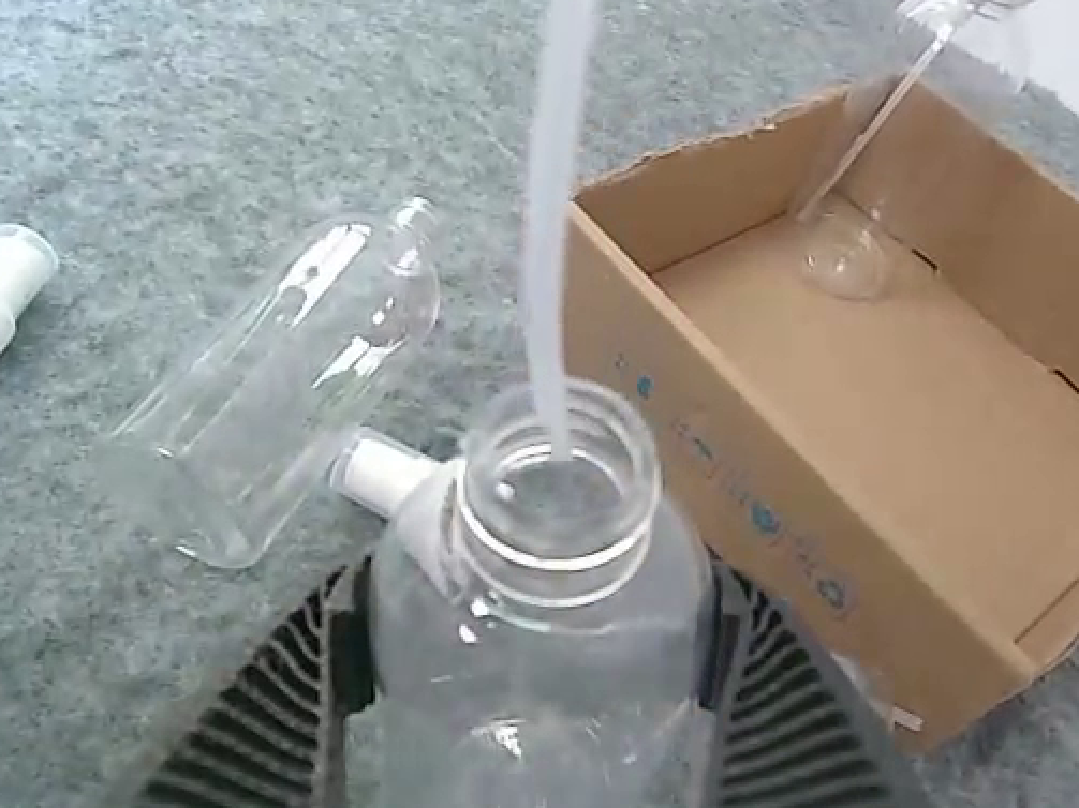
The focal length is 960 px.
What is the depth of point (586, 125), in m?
0.360
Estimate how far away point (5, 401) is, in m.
0.243
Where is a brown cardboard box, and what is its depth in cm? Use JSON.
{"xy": [949, 461], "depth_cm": 29.6}
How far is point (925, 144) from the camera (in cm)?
31.1
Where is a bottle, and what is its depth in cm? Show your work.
Pixel: (539, 590)
Edges: (374, 642), (700, 642)
Span in the image = 700 − 374 = 326 px
Actual span ≈ 4.2 cm
Distance from the camera = focal length × actual span / span in the image = 960 × 4.2 / 326 = 12.4 cm
